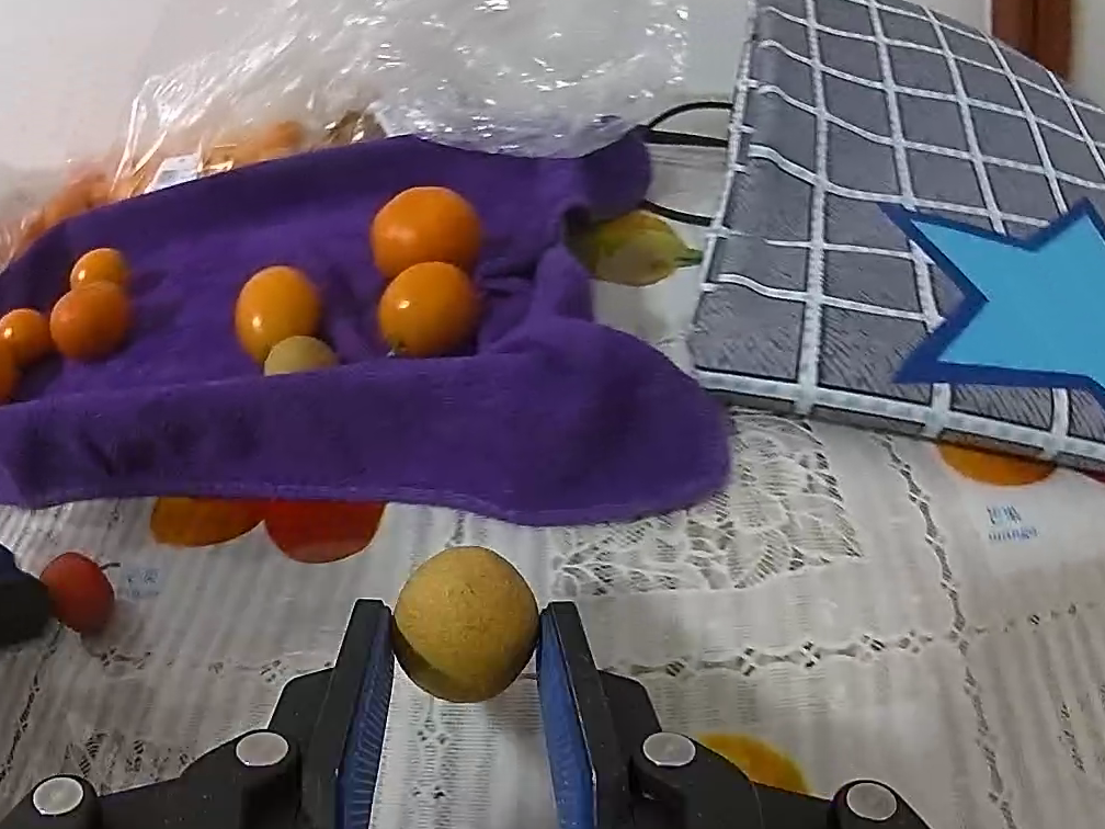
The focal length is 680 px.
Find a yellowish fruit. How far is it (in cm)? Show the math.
Location: (466, 611)
Edge pixels: (416, 683), (512, 566)
Size in pixels = √((512 − 416)² + (683 − 566)²) = 151 px
Real size ≈ 2.7 cm
Depth = focal length × real size ÷ size in pixels = 680 × 2.7 ÷ 151 = 12.2 cm
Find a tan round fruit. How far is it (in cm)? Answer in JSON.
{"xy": [289, 349], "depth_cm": 21.4}
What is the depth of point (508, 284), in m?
0.235
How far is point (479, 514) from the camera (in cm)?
18.0
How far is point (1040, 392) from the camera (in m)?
0.136
